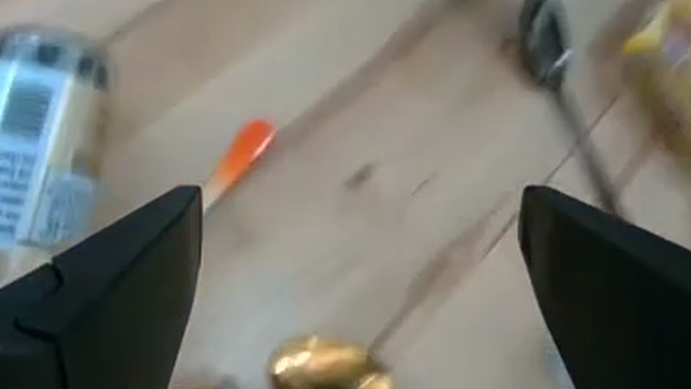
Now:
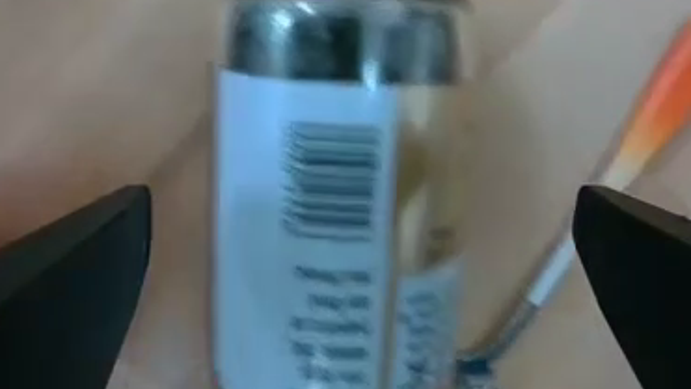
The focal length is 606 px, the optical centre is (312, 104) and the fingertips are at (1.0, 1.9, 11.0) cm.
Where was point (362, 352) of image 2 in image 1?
[20, 201]
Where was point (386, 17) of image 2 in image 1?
[72, 48]
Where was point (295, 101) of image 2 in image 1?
[17, 70]
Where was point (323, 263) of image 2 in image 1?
[9, 148]
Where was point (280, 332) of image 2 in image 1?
out of view
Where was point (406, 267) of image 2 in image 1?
[57, 163]
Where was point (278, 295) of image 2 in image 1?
out of view
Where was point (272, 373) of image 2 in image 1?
out of view
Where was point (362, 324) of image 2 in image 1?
[24, 185]
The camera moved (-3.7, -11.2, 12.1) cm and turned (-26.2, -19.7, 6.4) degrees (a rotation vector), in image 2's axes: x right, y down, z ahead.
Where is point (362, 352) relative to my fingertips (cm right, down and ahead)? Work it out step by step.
Match in image 1: (20, 201)
Lens distortion: small
With the camera's turn undone = (20, 201) rotated by (26.2, 19.7, -6.4) degrees = (243, -61)
Parallax in y = -61 - 352 = -413 px
Pixels from centre = -61 - 104 = -165 px
Depth = (focal length * move down - pixels from centre * move ahead) / parallax = (606 * (-11.2) - (-165) * 12.1) / (-413) = (-6787.2 - (-1996.5)) / (-413) = -4790.7 / (-413) = 11.6 cm
Right of the camera = (x - centre x) * depth / focal length = (362 - 312) * 11.6 / 606 = 1.0 cm
Down from the camera = (y - centre y) * depth / focal length = (352 - 104) * 11.6 / 606 = 4.7 cm
From the fingertips = (right, down, depth) - fingertips = (1.0, 4.7, 11.6) - (1.0, 1.9, 11.0) = (0.0, 2.8, 0.6) cm
Would closing now pinch that exact spot? no
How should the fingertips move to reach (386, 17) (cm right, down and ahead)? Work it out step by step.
Match in image 1: (72, 48)
Lens distortion: small
With the camera's turn undone = (72, 48) rotated by (26.2, 19.7, -6.4) degrees = (255, -232)
Parallax in y = -232 - 17 = -249 px
Pixels from centre = -232 - 104 = -336 px
Depth = (focal length * move down - pixels from centre * move ahead) / parallax = (606 * (-11.2) - (-336) * 12.1) / (-249) = (-6787.2 - (-4065.6)) / (-249) = -2721.6 / (-249) = 10.9 cm
Right of the camera = (x - centre x) * depth / focal length = (386 - 312) * 10.9 / 606 = 1.3 cm
Down from the camera = (y - centre y) * depth / focal length = (17 - 104) * 10.9 / 606 = -1.6 cm
From the fingertips = (right, down, depth) - fingertips = (1.3, -1.6, 10.9) - (1.0, 1.9, 11.0) = (0.3, -3.5, -0.1) cm
Would closing now pinch that exact spot? no
